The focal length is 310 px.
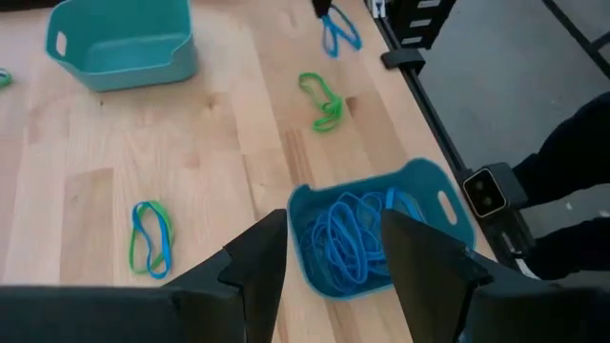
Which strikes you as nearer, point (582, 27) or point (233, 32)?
point (233, 32)

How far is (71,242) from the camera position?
0.299 meters

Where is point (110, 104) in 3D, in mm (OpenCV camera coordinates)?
(-240, -85, 372)

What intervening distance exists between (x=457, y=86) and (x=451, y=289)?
5.431ft

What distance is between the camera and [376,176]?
0.307 m

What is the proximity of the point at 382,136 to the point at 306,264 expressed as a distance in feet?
0.591

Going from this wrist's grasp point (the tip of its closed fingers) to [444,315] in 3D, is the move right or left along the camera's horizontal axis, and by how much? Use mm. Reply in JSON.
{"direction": "right", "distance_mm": 21}

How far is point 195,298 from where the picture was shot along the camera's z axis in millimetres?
39

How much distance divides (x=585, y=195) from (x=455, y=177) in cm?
138.3

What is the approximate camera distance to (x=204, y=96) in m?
0.386

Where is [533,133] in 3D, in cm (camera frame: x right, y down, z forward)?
(103.3, -18.6, 140.1)

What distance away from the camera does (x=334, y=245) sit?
28.7 cm

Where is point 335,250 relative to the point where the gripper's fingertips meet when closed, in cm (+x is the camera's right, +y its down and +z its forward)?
(1.6, 4.9, 17.0)

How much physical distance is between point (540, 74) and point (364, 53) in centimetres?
162.5

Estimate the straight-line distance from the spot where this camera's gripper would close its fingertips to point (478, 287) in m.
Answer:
0.056

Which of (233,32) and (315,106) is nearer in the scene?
(315,106)

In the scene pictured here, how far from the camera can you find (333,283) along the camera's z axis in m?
0.286

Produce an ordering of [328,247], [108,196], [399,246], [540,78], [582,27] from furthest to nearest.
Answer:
[582,27] > [540,78] > [108,196] > [328,247] > [399,246]

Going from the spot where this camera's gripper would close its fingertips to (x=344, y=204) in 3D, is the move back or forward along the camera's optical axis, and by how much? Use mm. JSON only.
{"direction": "forward", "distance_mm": 191}

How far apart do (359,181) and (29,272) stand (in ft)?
1.058

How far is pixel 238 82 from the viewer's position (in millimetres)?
399

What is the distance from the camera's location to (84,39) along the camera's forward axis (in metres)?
0.389

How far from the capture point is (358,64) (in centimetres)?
42.6

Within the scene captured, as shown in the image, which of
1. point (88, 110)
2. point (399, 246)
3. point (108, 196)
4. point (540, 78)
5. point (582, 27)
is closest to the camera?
point (399, 246)

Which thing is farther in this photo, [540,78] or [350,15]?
[540,78]

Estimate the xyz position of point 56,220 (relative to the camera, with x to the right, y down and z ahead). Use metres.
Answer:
(-0.252, 0.046, 0.307)

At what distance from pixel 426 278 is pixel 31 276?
358mm
